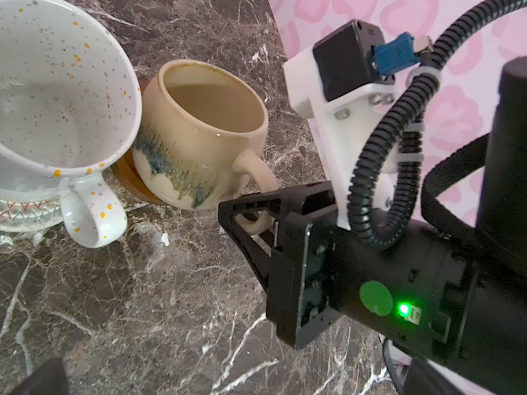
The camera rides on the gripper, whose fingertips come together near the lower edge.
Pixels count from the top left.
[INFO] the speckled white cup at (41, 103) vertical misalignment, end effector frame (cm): up: 2.3
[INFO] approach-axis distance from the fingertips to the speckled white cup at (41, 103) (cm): 18.6
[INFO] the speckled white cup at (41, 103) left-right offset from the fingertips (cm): left: 13.4
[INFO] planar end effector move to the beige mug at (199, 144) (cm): left: 1.9; up: 0.6
